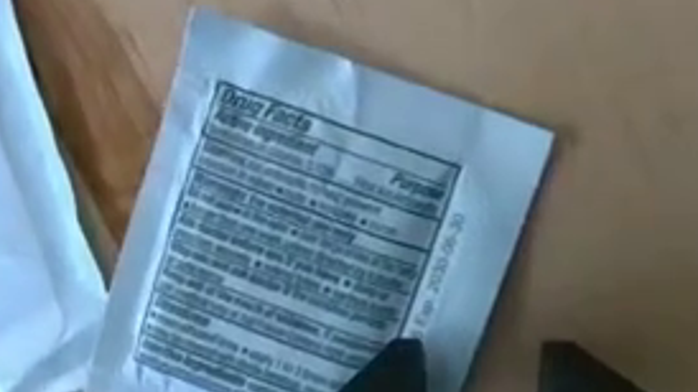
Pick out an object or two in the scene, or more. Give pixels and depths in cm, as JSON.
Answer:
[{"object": "square sachet", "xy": [317, 250], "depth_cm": 11.1}]

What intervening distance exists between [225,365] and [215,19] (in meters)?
0.047

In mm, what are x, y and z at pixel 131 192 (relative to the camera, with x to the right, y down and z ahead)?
(-30, 0, 117)

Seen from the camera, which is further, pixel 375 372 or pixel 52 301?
pixel 52 301

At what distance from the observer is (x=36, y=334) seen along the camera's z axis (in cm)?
12.4

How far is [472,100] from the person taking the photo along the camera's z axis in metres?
0.104

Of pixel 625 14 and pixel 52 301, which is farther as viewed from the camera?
pixel 52 301

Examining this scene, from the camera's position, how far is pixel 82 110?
0.388 feet

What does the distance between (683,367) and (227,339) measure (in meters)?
0.061

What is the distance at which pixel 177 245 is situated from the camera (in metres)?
0.116

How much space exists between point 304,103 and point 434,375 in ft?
0.130

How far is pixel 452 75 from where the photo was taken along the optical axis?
10.4 cm

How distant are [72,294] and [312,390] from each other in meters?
0.038

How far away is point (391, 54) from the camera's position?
10.6 cm

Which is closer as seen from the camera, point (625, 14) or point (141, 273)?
point (625, 14)

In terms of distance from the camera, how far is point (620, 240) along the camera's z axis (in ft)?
0.330

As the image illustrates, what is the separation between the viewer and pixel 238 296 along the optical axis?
0.115 meters

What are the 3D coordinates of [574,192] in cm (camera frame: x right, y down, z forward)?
(2.8, 0.0, 10.2)
